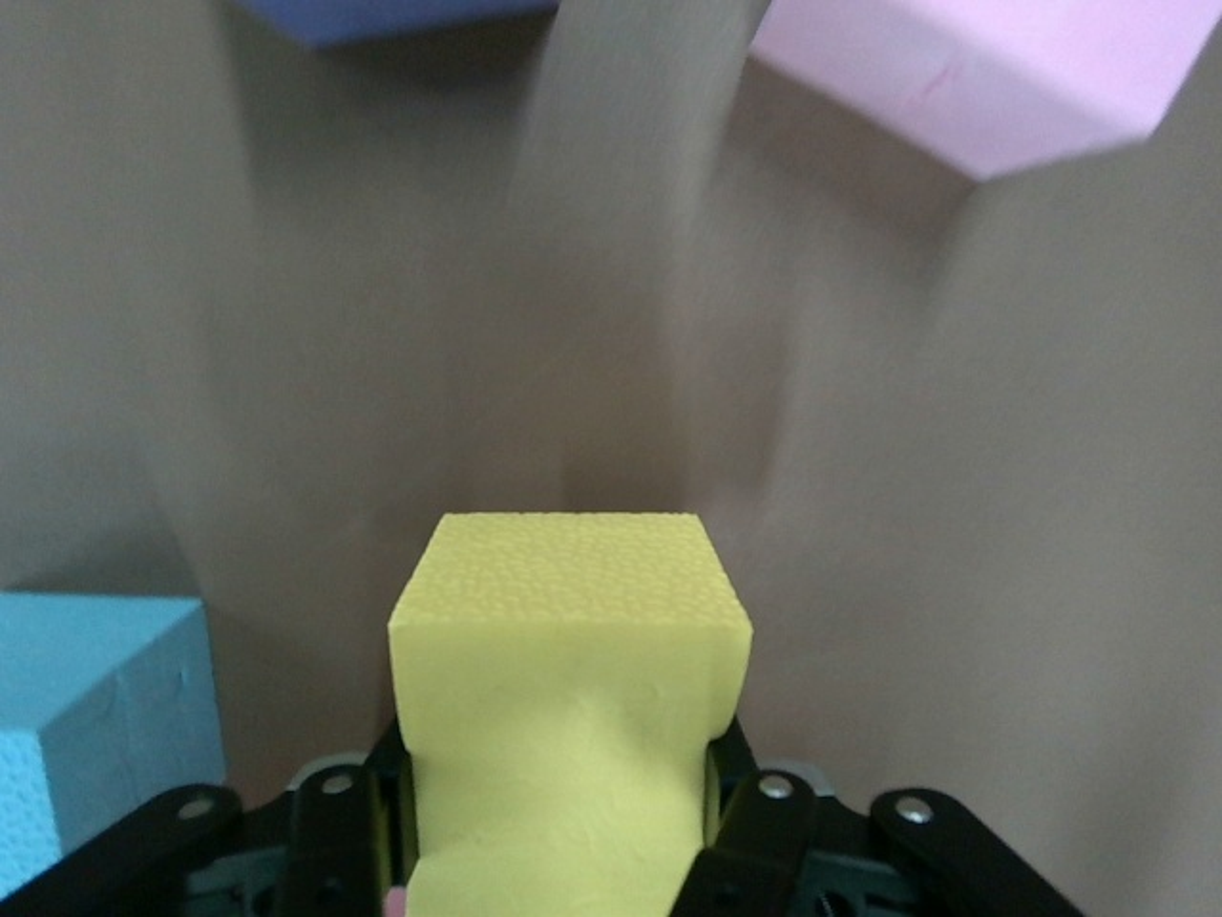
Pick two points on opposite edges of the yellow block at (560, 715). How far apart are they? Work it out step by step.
Real size ≈ 5.8 cm
Edge pixels: (400, 715), (732, 715)
Apparent size = 732 - 400 = 332 px
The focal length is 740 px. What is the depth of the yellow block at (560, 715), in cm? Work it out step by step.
Depth = focal length · real size / apparent size = 740 · 5.8 / 332 = 12.9 cm
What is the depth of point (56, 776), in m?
0.153
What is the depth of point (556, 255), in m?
0.179
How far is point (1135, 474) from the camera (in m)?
0.192
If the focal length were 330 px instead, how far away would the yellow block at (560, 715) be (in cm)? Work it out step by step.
Depth = focal length · real size / apparent size = 330 · 5.8 / 332 = 5.8 cm
